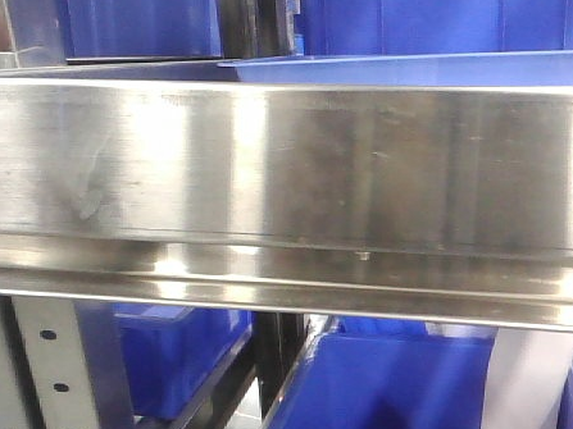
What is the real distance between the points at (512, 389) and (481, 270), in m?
0.590
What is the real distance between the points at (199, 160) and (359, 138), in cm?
6.9
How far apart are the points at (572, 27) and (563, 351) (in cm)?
39.0
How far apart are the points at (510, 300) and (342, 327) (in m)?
0.662
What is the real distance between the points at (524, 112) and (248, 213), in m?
0.121
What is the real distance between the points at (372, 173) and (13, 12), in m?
0.287
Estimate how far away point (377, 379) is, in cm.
89.3
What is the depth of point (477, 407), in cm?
87.6
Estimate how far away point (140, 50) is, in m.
0.870
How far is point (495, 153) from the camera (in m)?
0.248
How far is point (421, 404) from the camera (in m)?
0.894
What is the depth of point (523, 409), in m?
0.828
